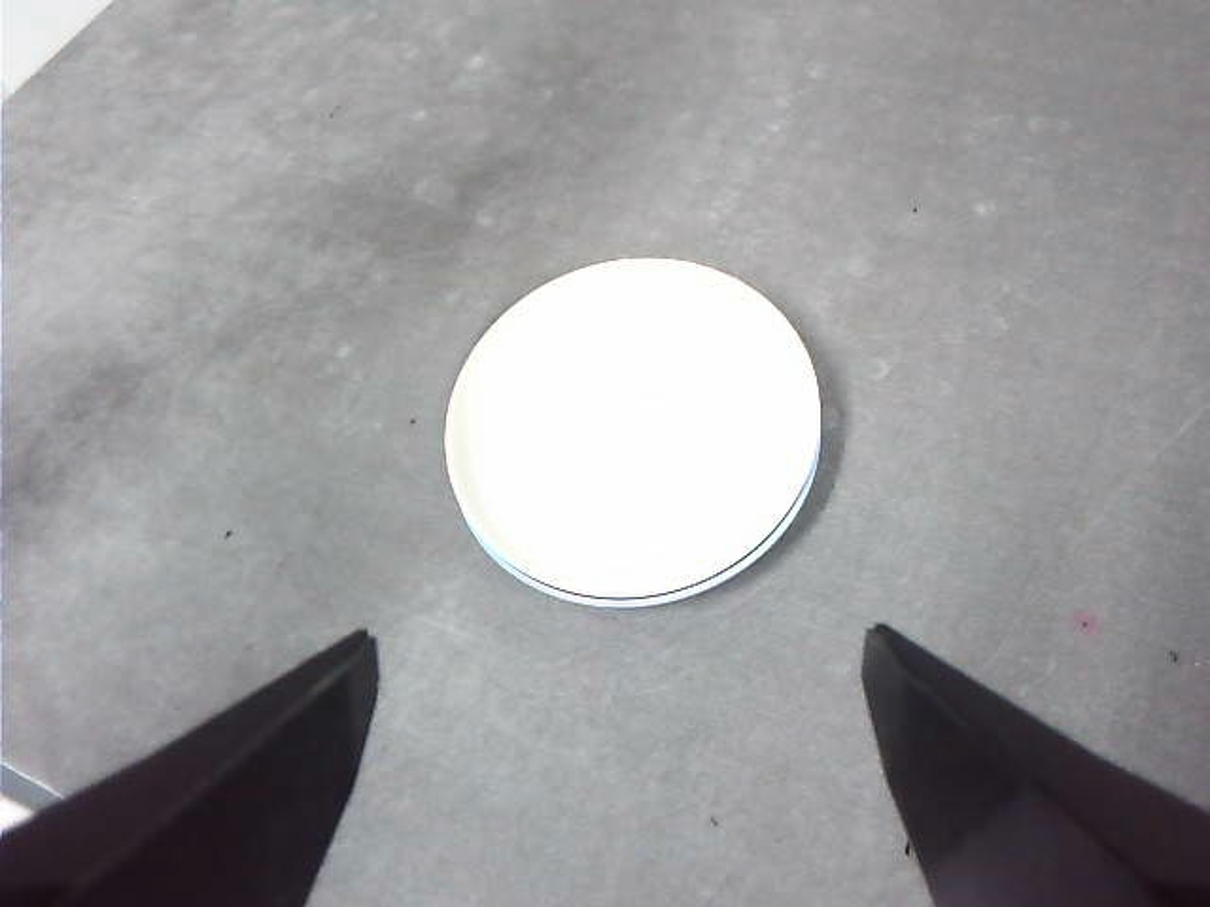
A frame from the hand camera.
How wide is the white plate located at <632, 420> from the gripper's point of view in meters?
0.205 m

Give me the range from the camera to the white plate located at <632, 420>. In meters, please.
0.482 m

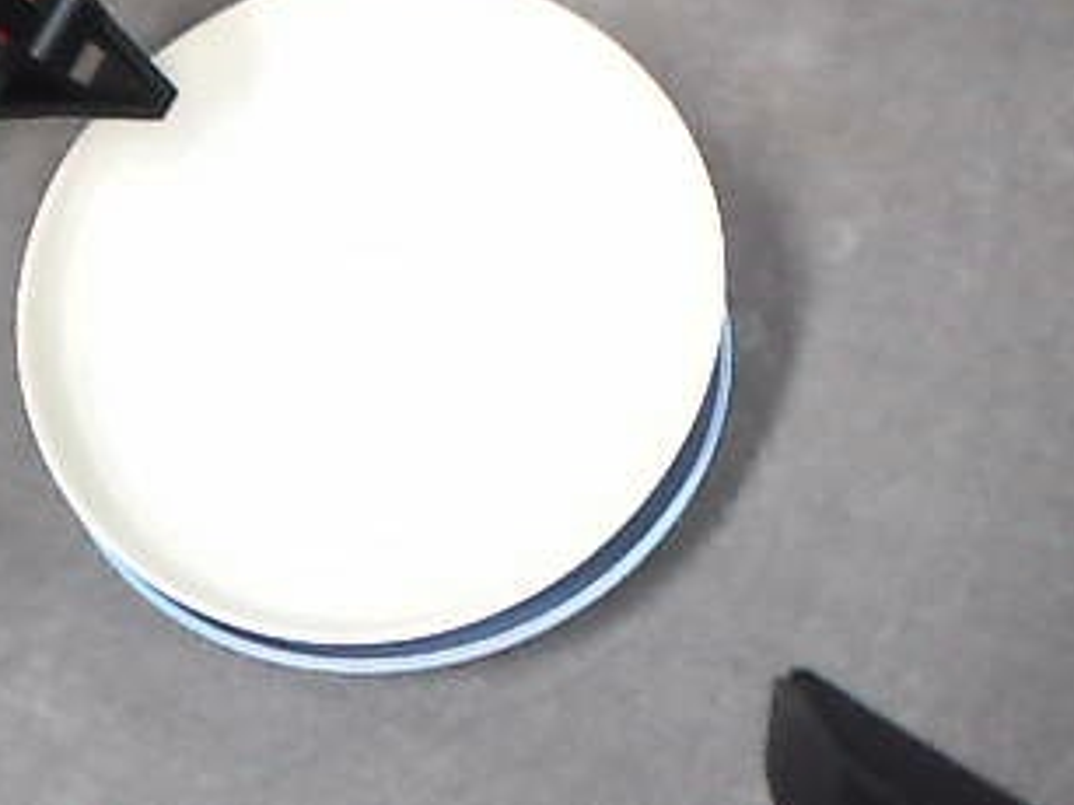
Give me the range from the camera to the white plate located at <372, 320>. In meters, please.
0.465 m

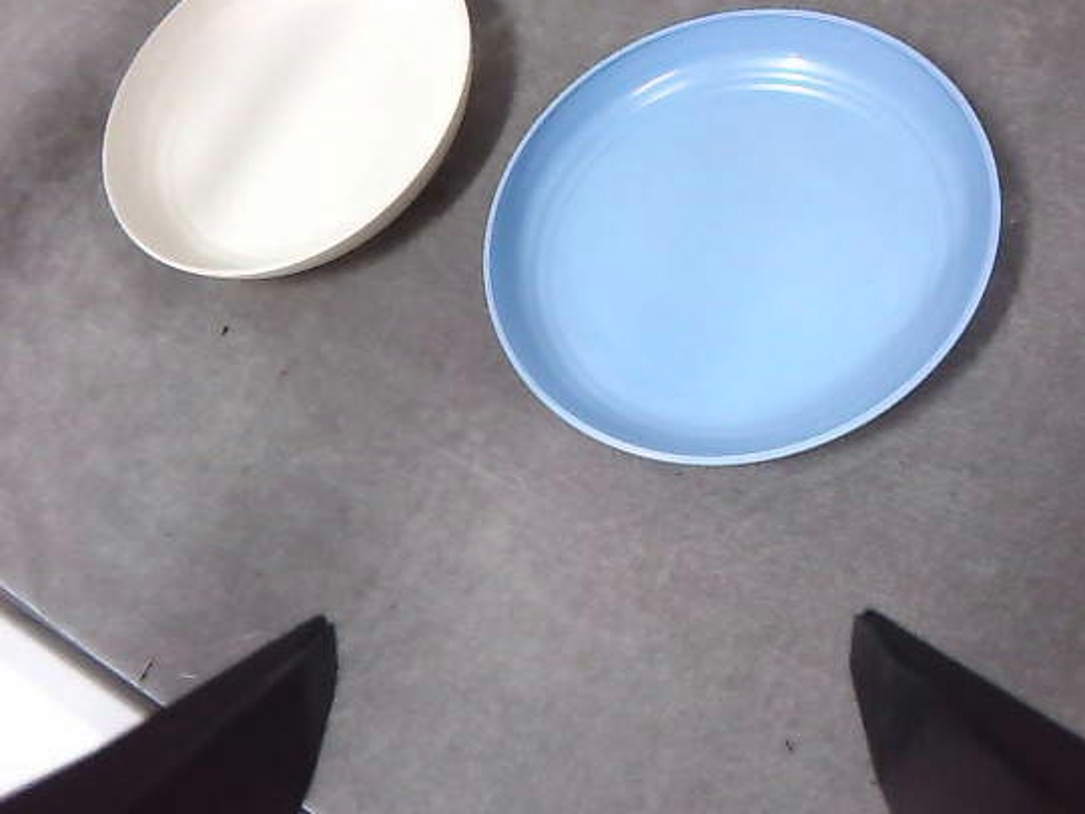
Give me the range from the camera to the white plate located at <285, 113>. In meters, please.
0.461 m

